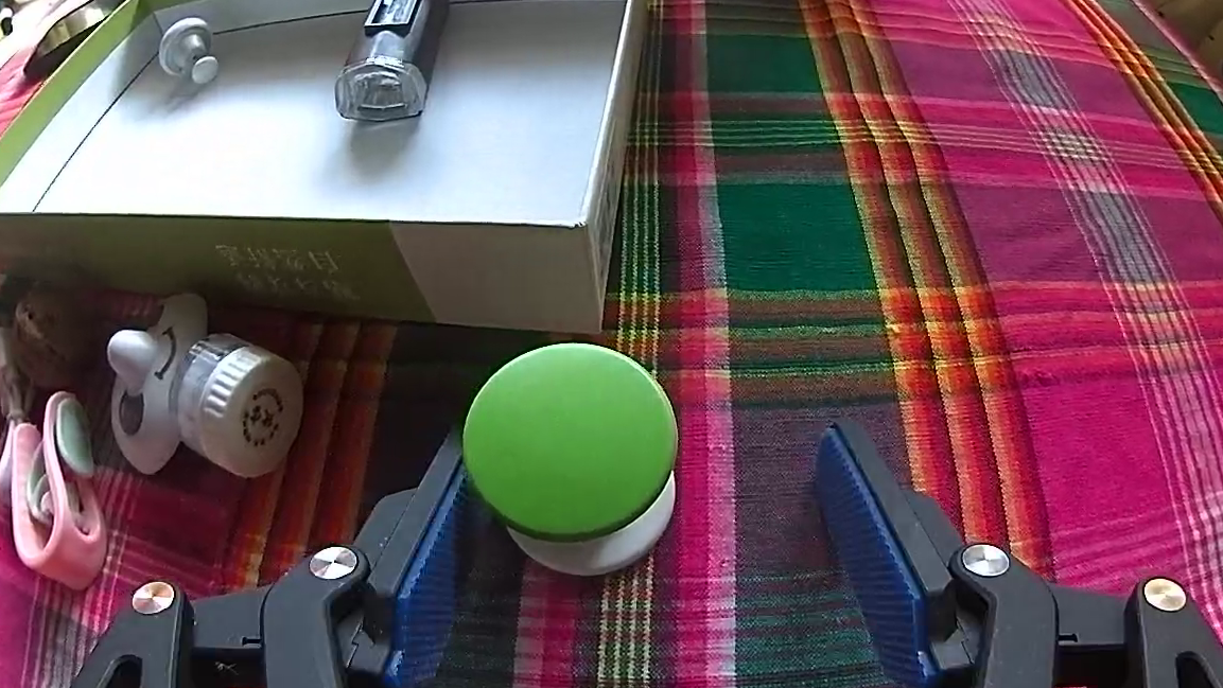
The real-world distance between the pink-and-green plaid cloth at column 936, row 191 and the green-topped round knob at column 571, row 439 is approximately 5 in.
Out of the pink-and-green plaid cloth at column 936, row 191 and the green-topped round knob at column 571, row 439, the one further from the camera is the pink-and-green plaid cloth.
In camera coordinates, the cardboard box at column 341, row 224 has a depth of 5 in.
